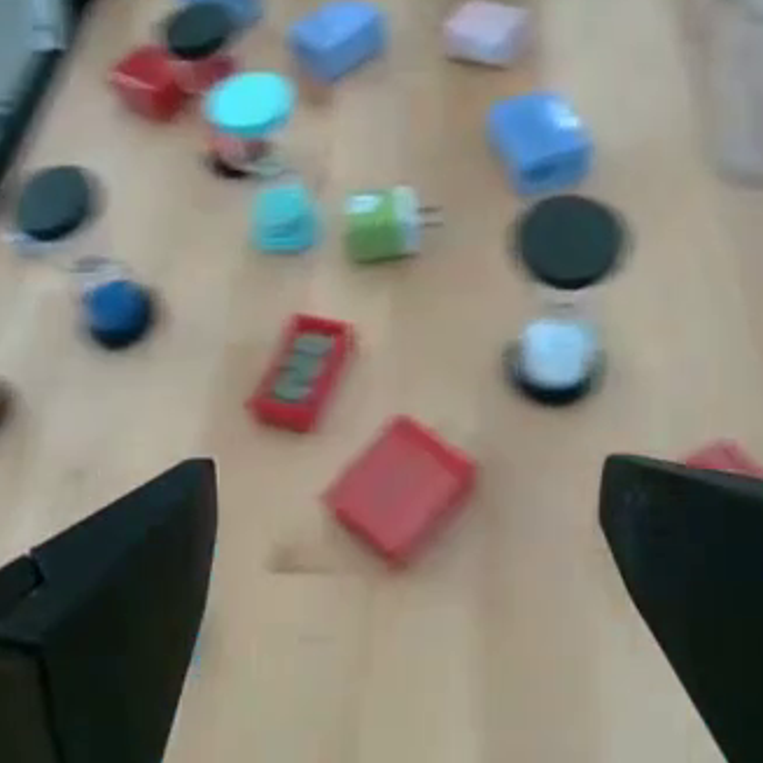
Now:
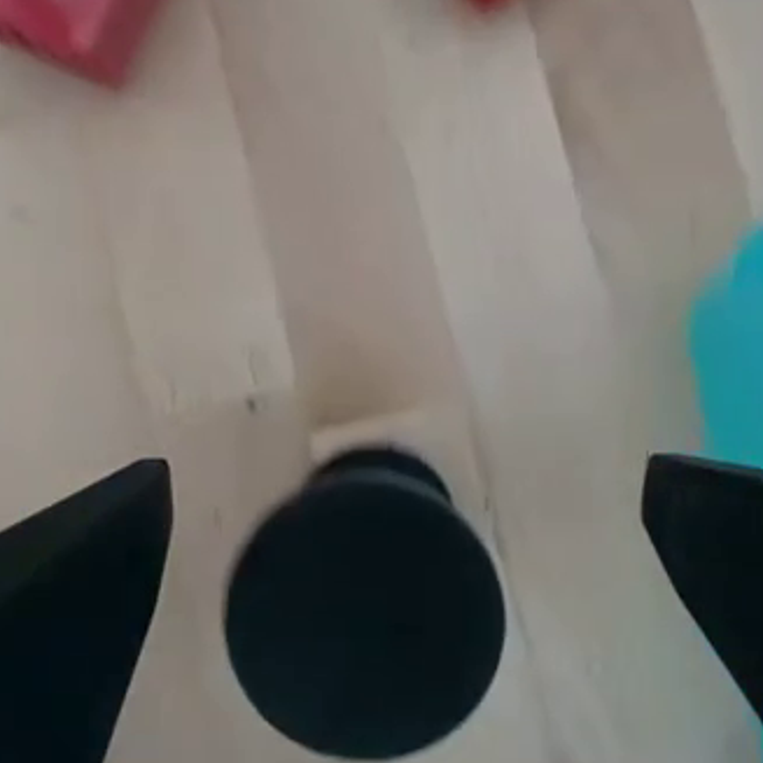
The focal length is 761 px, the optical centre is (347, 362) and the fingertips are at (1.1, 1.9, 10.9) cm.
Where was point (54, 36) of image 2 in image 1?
[379, 535]
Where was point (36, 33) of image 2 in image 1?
[372, 530]
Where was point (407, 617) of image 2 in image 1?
out of view
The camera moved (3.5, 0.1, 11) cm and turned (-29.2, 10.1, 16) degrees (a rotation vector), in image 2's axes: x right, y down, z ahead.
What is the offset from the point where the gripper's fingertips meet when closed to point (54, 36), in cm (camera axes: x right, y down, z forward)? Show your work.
In image 1: (379, 535)
Lens distortion: small
Without the rotation = (379, 535) rotated by (29.2, -10.1, -16) degrees = (234, 146)
Disparity in x = 234 - 54 = 180 px
Pixels from centre = 234 - 347 = -113 px
Depth = (focal length * move right - pixels from centre * move ahead) / disparity = (761 * 3.5 - (-113) * 11) / 180 = (2663.5 - (-1243)) / 180 = 3906.5 / 180 = 21.7 cm
Right of the camera = (x - centre x) * depth / focal length = (54 - 347) * 21.7 / 761 = -8.4 cm
Down from the camera = (y - centre y) * depth / focal length = (36 - 362) * 21.7 / 761 = -9.3 cm
From the fingertips = (right, down, depth) - fingertips = (-8.4, -9.3, 21.7) - (1.1, 1.9, 10.9) = (-9.5, -11.2, 10.8) cm
Between the fingers? no
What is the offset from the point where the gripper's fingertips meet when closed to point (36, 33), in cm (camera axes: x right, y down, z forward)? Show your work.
In image 1: (372, 530)
Lens distortion: small
Without the rotation = (372, 530) rotated by (29.2, -10.1, -16) degrees = (226, 143)
Disparity in x = 226 - 36 = 190 px
Pixels from centre = 226 - 347 = -121 px
Depth = (focal length * move right - pixels from centre * move ahead) / disparity = (761 * 3.5 - (-121) * 11) / 190 = (2663.5 - (-1331)) / 190 = 3994.5 / 190 = 21.0 cm
Right of the camera ≈ -8.7 cm
Down from the camera ≈ -9.2 cm
From the fingertips = (right, down, depth) - fingertips = (-8.7, -9.2, 21.0) - (1.1, 1.9, 10.9) = (-9.8, -11.1, 10.1) cm
Between the fingers? no
